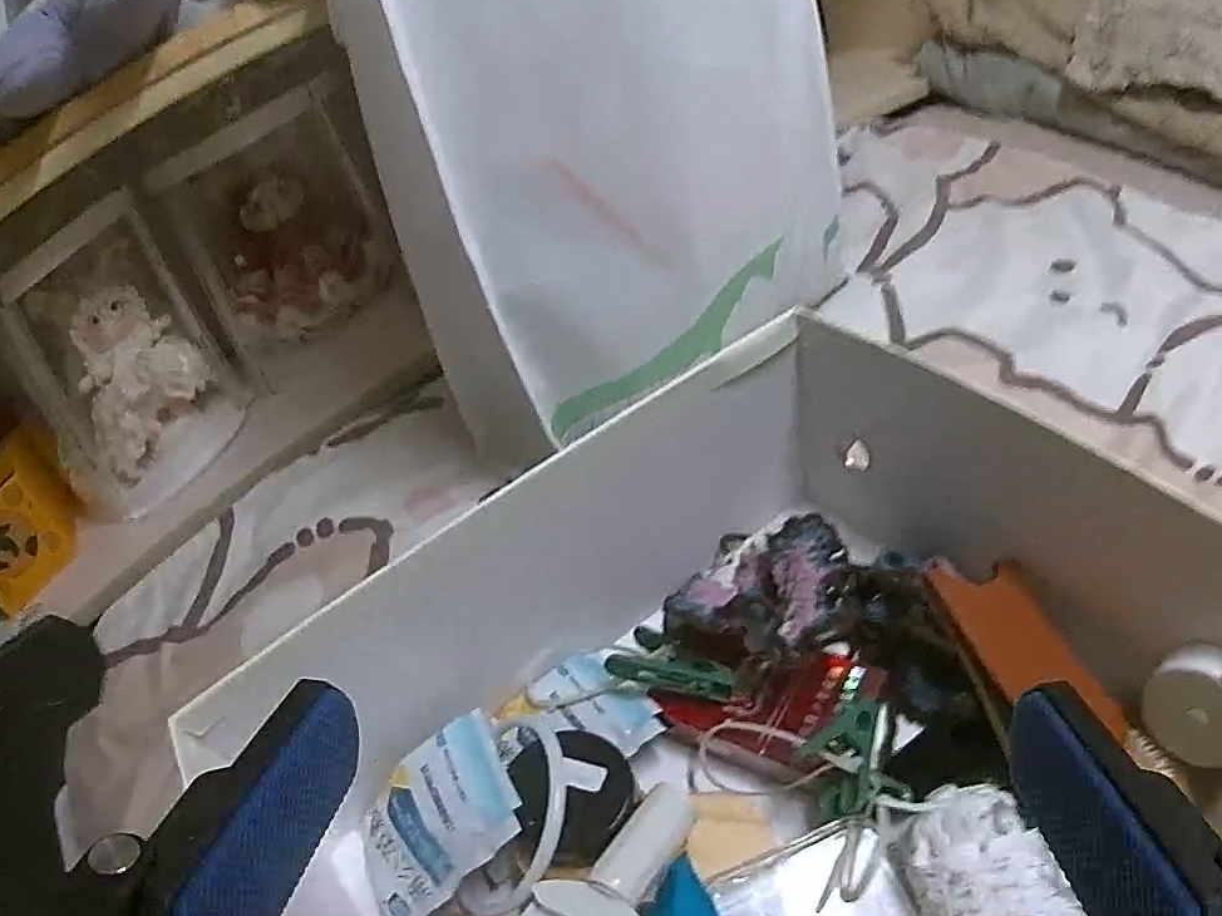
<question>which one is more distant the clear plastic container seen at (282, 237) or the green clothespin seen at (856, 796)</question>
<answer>the clear plastic container</answer>
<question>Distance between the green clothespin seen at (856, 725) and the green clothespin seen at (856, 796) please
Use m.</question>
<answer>about 0.029 m</answer>
